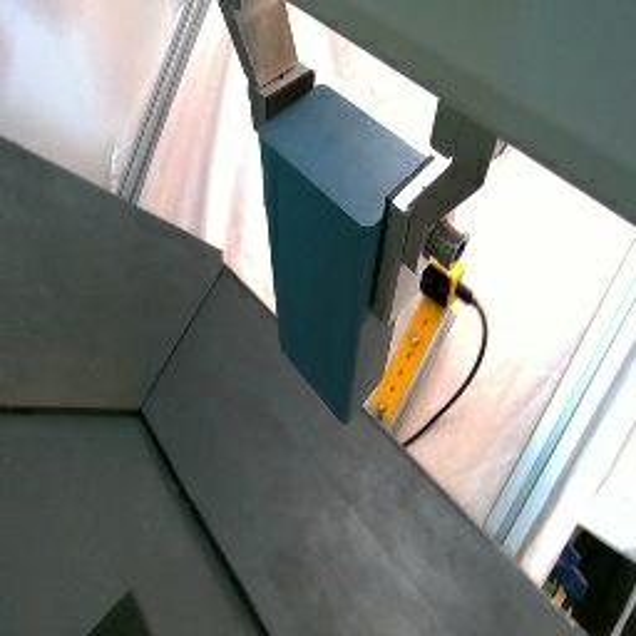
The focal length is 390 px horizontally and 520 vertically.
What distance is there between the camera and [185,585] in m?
0.344

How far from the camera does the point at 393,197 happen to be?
0.110m

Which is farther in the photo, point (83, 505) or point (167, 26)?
point (167, 26)

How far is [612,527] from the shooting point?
0.403m

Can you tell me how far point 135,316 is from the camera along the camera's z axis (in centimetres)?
49.1

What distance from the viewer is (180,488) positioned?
431 mm

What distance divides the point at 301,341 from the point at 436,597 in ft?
0.949

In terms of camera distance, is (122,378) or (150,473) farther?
(122,378)

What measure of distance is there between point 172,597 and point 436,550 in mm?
246

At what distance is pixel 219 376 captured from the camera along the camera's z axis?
0.508 meters

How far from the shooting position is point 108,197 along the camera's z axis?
0.484m

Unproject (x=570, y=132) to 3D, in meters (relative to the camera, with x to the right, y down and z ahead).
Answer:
(0.041, -0.022, 0.060)

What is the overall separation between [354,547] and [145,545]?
0.196 meters

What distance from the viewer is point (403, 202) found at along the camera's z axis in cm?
10.4

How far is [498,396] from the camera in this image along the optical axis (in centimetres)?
48.7

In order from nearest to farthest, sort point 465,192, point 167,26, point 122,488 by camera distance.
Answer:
1. point 465,192
2. point 122,488
3. point 167,26

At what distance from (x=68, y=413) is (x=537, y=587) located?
0.492 metres

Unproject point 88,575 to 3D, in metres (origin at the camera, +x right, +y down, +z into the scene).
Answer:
(-0.173, 0.149, 0.300)

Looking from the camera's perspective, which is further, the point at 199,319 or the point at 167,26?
the point at 167,26

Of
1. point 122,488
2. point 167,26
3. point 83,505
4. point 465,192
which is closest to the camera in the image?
point 465,192

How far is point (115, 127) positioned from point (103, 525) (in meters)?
0.826

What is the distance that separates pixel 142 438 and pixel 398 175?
0.434 metres

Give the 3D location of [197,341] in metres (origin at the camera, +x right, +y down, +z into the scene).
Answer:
(-0.158, 0.022, 0.543)
